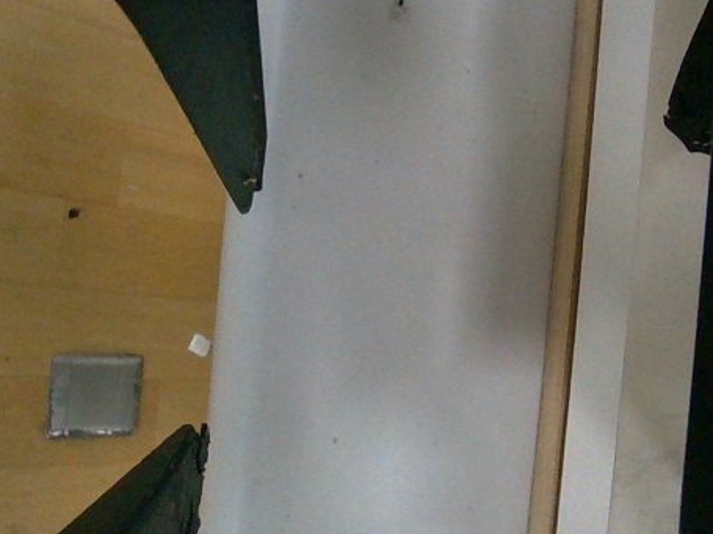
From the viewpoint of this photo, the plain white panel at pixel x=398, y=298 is 0.255 m away.
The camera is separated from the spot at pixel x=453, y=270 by 0.271 m.
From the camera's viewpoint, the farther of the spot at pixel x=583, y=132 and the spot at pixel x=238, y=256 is the spot at pixel x=583, y=132.
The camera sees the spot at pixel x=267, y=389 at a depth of 0.224 m.
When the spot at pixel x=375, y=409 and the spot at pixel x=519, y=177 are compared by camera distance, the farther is the spot at pixel x=519, y=177.
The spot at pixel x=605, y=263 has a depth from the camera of 0.280 m.
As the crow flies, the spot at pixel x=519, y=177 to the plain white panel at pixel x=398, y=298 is 0.090 m.
